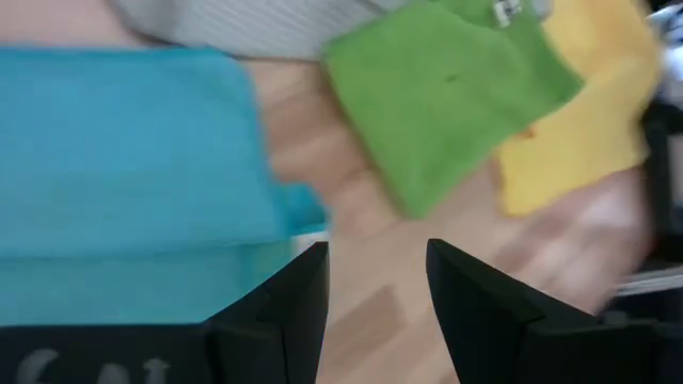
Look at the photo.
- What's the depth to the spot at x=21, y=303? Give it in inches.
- 6.9 inches
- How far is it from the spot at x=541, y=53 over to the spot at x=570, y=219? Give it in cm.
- 21.9 centimeters
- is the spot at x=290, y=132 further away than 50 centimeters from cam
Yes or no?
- No
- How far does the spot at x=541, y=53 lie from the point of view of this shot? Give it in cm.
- 29.7 centimeters
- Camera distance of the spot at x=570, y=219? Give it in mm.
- 417 millimeters
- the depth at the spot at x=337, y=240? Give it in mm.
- 264 millimeters
